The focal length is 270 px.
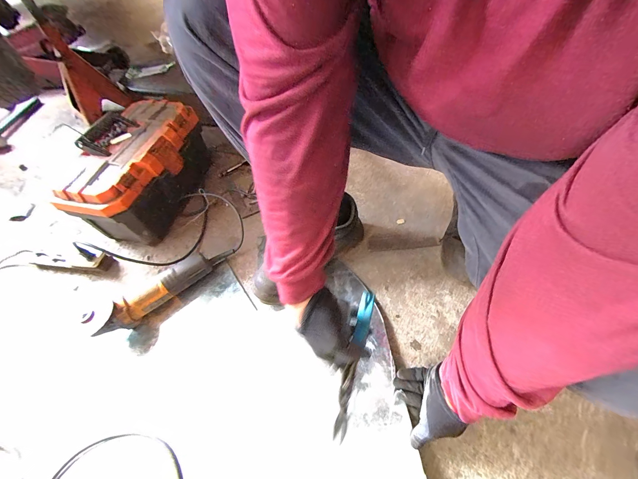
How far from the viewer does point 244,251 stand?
2.303ft

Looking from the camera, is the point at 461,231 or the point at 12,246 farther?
the point at 12,246

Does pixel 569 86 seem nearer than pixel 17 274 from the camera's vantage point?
Yes

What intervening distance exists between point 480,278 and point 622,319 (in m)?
0.180

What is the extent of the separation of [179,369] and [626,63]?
822mm

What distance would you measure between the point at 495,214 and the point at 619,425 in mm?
478

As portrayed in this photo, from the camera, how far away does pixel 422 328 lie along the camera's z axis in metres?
0.563

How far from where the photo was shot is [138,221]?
0.653m

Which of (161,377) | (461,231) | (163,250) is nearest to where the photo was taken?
(461,231)

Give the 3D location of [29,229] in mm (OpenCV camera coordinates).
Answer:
(-889, -32, 834)

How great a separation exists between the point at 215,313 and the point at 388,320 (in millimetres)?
384

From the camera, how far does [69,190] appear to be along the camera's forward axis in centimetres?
58.7

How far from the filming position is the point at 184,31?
11.31 inches

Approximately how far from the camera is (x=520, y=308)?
22.8 centimetres

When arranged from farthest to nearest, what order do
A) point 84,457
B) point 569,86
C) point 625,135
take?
point 84,457, point 569,86, point 625,135

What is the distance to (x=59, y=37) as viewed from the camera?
954mm

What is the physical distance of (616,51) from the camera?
0.163m

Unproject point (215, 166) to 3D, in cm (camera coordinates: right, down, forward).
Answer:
(-33.0, -23.1, 86.2)

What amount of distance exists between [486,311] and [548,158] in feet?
0.532

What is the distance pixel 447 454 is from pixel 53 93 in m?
2.098

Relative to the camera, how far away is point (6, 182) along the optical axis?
104.7 cm

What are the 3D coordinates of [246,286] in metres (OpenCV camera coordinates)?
(-0.172, 0.112, 0.649)

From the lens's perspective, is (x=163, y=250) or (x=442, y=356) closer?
(x=442, y=356)
